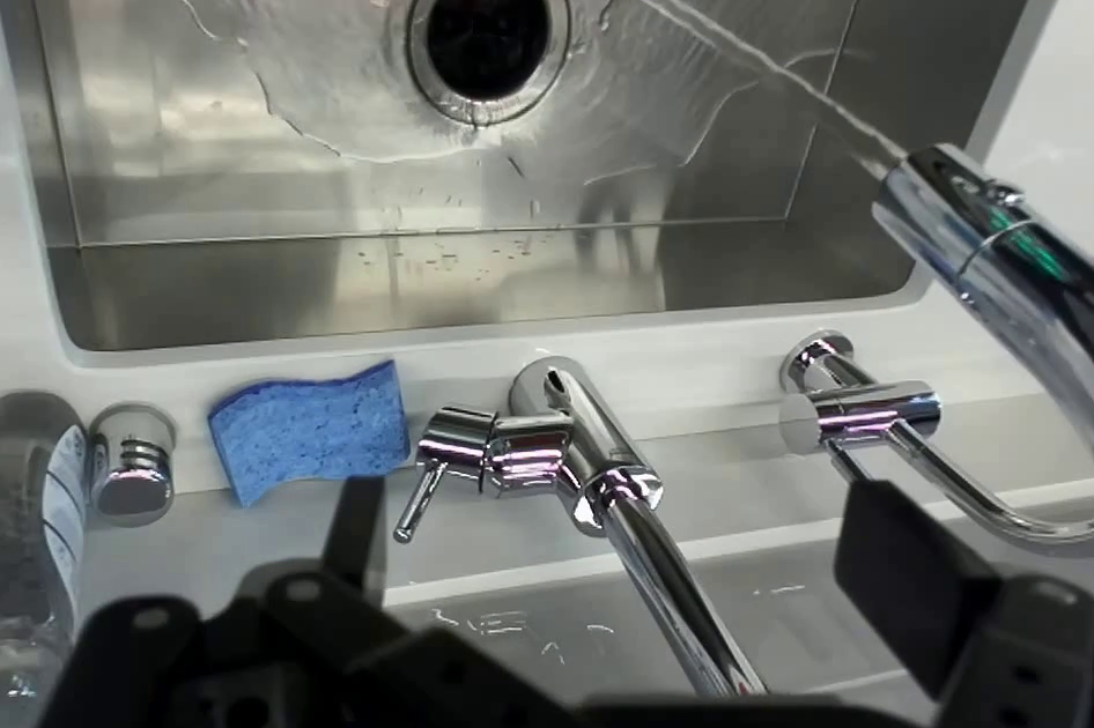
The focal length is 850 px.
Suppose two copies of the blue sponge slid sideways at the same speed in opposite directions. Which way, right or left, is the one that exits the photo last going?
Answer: right
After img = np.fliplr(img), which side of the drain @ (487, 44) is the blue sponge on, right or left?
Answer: right
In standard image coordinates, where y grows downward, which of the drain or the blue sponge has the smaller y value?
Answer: the drain
